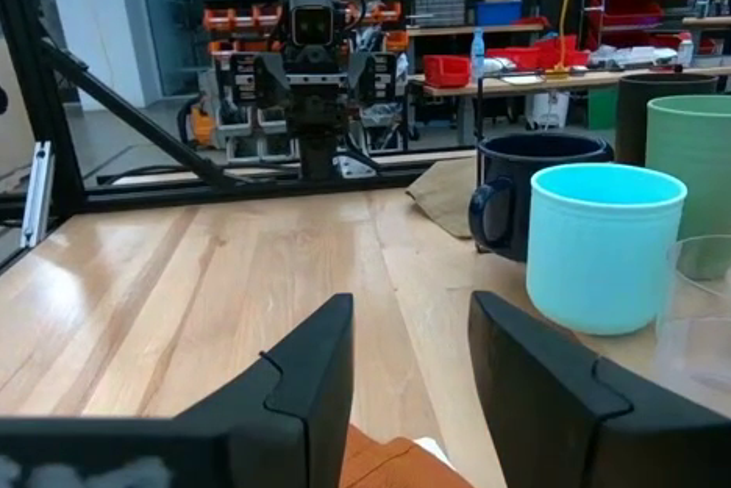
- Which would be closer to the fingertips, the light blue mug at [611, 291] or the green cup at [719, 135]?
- The light blue mug
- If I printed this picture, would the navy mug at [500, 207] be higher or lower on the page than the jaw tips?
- Higher
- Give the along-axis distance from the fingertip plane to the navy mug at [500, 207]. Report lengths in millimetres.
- Around 284 mm
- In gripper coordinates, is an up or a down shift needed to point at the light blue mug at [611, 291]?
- Down
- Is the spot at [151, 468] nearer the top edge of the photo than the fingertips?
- No
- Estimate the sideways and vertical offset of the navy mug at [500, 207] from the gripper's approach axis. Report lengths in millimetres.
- Right by 99 mm, down by 71 mm
